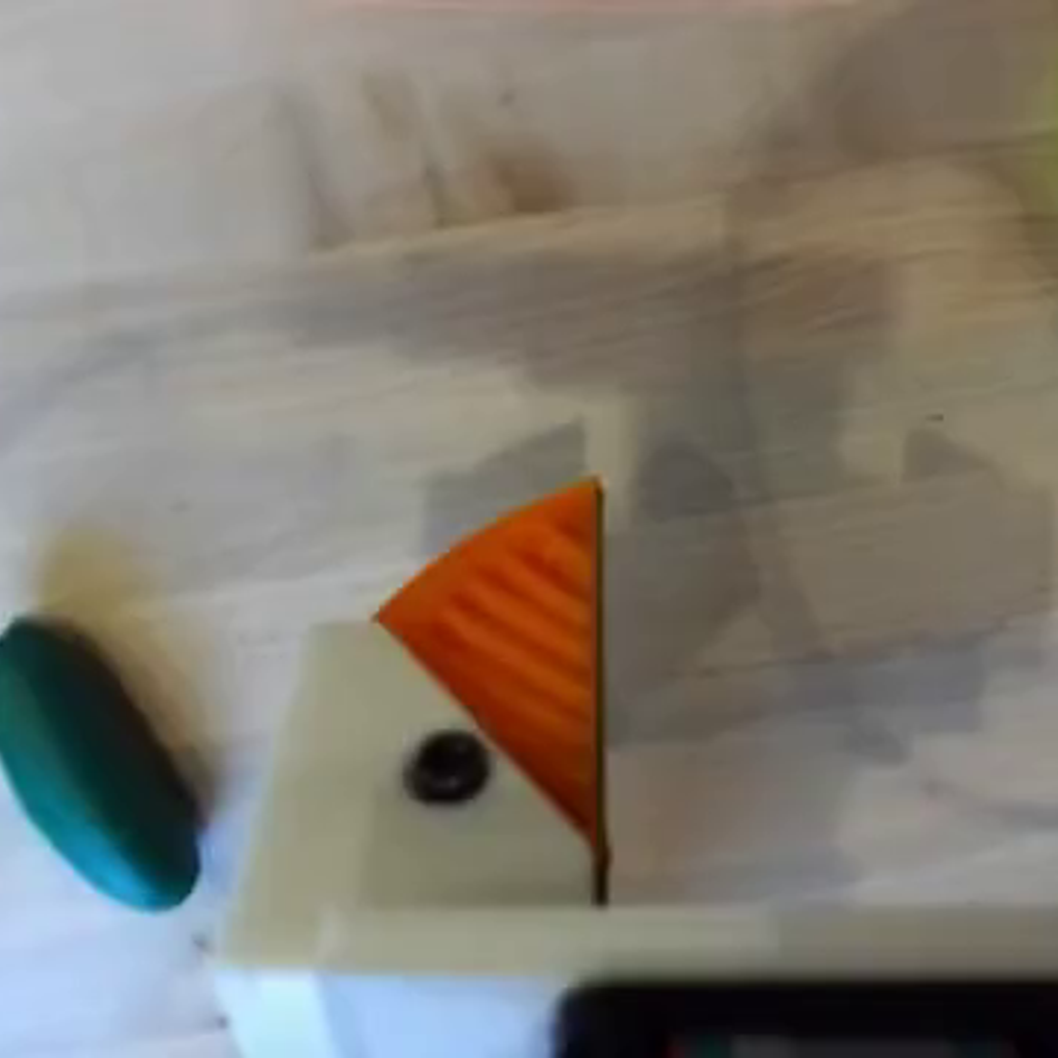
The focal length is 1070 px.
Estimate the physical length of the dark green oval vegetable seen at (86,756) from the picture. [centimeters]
8.9 centimeters
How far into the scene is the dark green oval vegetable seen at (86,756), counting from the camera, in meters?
0.291 meters
